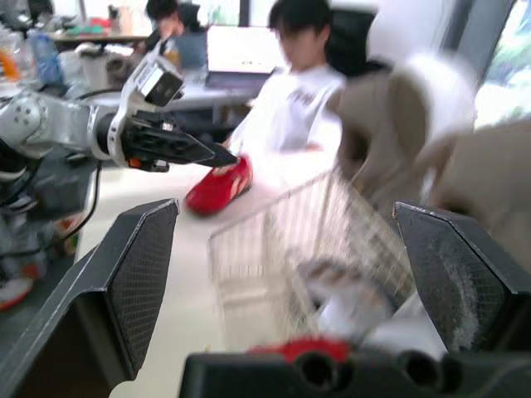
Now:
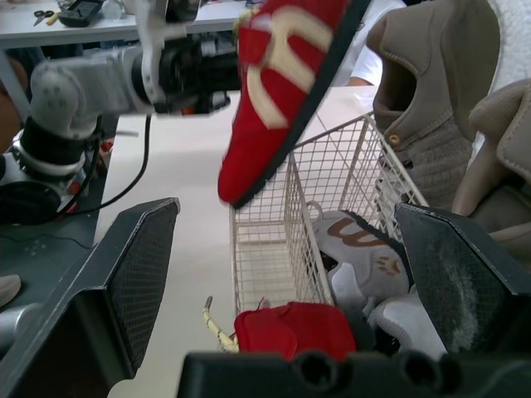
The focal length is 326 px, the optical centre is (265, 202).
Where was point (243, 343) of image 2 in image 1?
hidden
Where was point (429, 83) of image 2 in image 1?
[381, 139]
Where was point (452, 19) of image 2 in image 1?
[391, 91]
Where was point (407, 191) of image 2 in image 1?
[375, 234]
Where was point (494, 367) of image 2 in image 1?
on the gripper
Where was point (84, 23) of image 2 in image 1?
hidden
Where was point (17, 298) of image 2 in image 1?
out of view
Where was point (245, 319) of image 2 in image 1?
hidden
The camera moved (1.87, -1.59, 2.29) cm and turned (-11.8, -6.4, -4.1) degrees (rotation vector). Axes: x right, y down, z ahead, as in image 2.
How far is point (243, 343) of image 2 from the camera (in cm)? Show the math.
Match in image 1: hidden, so can't triangulate
Depth ≈ 15.2 cm
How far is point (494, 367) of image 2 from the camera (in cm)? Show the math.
Match in image 1: it moves with the camera, so can't triangulate
Depth ≈ 4.8 cm
